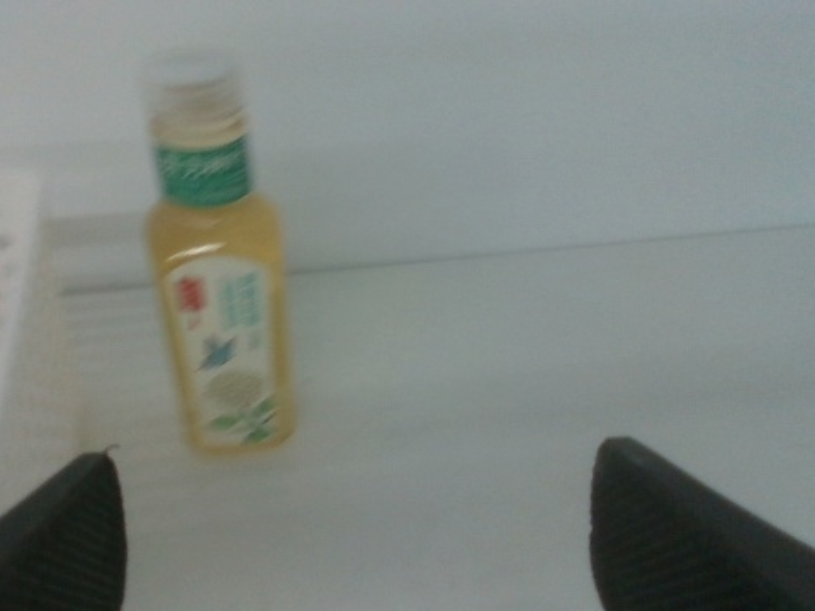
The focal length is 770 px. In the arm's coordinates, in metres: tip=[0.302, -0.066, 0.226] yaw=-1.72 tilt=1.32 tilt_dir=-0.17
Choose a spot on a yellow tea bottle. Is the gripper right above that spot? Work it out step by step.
Yellow tea bottle: pixel (218, 291)
Spot straight below the gripper: below the picture
Offset right in the picture ≈ -0.048 m
Offset up in the picture ≈ 0.192 m
Picture right, in the arm's axes = (cos(yaw), sin(yaw)) = (cos(-1.72), sin(-1.72)) = (-0.149, -0.989)
Picture up, in the arm's axes = (-sin(yaw), cos(yaw)) = (0.989, -0.149)
Move = offset right × picture right + offset up × picture up = -0.048 × (-0.149, -0.989) + 0.192 × (0.989, -0.149) = (0.197, 0.019) m
Target = tip + move = (0.302, -0.066) + (0.197, 0.019) = (0.499, -0.047) m
Length of the move = √(0.197² + 0.019²) = 0.198 m
Lined up (within 0.02 m)? 0.198 ≥ 0.02, so no
